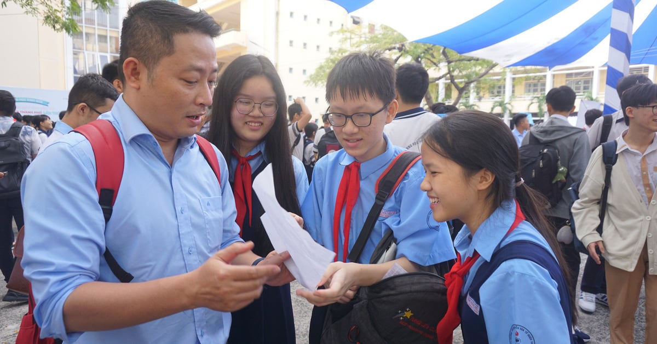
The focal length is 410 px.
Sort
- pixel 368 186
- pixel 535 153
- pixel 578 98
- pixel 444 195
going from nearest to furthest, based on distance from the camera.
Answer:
1. pixel 444 195
2. pixel 368 186
3. pixel 535 153
4. pixel 578 98

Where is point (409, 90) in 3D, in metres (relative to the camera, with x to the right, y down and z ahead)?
(0.70, -0.71, 3.56)

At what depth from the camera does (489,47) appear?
6.99 meters

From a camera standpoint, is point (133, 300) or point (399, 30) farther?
point (399, 30)

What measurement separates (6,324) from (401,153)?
153 inches

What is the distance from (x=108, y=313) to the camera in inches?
39.6

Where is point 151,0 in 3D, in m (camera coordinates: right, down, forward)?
(-0.59, -0.57, 1.37)

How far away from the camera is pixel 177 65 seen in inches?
50.3

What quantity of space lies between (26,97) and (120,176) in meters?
13.9

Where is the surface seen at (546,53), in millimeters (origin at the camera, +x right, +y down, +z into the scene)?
(3987, -2161, 7551)

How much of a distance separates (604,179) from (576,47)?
5.63 m

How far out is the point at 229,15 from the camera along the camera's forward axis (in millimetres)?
30781

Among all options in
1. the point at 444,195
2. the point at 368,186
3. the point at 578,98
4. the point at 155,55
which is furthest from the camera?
the point at 578,98

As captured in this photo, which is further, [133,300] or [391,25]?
[391,25]

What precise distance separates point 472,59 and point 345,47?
8188mm

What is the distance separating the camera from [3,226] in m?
4.35

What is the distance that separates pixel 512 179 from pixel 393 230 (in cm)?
50

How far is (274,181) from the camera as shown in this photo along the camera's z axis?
210 cm

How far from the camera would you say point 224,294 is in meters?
0.98

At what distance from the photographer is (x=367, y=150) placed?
75.0 inches

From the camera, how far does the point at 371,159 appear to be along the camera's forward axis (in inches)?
74.9

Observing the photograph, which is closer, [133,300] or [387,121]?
[133,300]

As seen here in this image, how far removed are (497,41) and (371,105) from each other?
19.4ft
